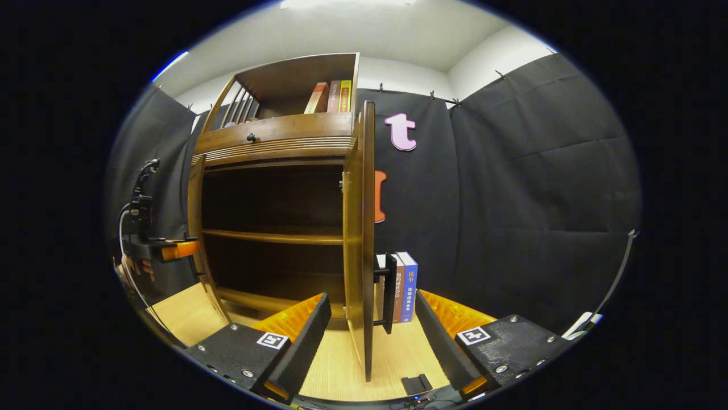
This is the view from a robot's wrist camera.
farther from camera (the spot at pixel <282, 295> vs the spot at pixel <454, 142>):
spot at pixel <454, 142>
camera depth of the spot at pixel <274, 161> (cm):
43.9
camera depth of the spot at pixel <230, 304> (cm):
51.8
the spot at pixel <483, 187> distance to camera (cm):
88.5
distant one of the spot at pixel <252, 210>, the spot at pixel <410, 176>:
spot at pixel <410, 176>
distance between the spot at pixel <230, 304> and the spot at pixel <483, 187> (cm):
146.0
